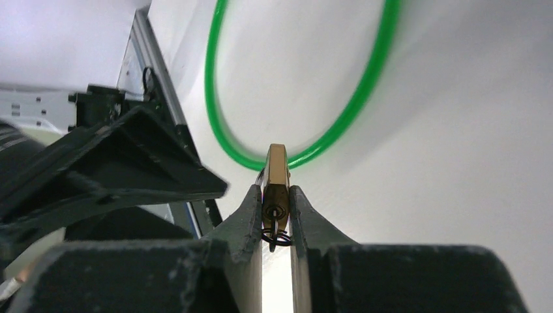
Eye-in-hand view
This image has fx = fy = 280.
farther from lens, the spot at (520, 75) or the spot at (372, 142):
the spot at (372, 142)
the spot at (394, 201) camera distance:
0.217m
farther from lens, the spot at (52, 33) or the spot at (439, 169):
the spot at (52, 33)
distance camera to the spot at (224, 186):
0.200m
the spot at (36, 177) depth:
0.123m
